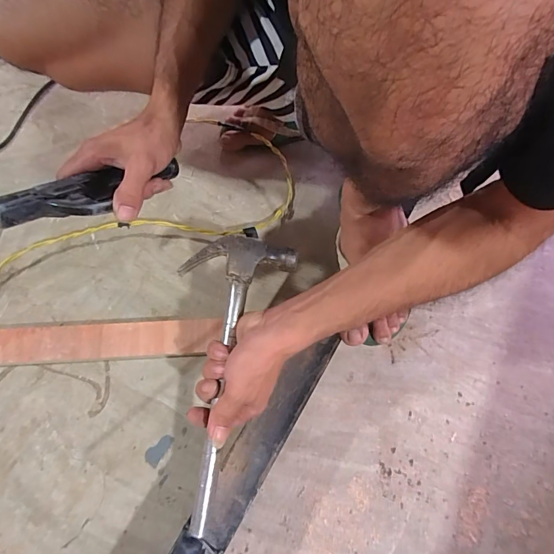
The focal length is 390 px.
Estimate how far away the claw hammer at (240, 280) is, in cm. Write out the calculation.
Edge pixels: (291, 249), (190, 536)
Actual size parallel to the image plane ≈ 32.5 cm
Size in the image = sqrt((291 - 190)^2 + (536 - 249)^2) = 304 px
Depth = focal length * actual size / size in the image = 390 * 32.5 / 304 = 41.7 cm
